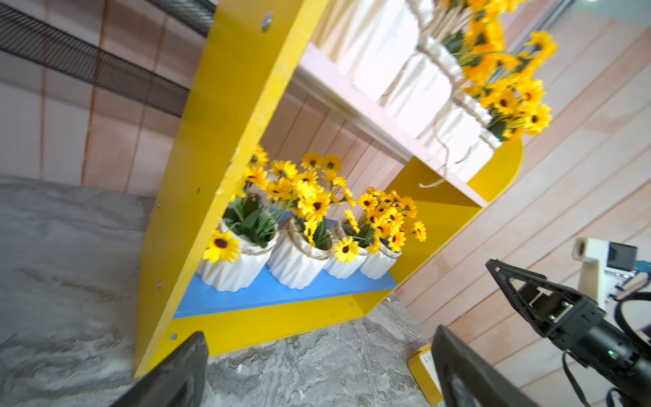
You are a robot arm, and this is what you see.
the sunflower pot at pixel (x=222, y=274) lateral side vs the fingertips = left
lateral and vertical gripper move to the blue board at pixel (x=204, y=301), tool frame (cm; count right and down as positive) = -13.4, 12.3
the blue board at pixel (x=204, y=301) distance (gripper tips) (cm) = 22.3
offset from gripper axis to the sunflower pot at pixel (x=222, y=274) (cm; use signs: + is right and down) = -11.6, 10.1
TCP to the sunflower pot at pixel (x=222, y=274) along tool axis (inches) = 5.8
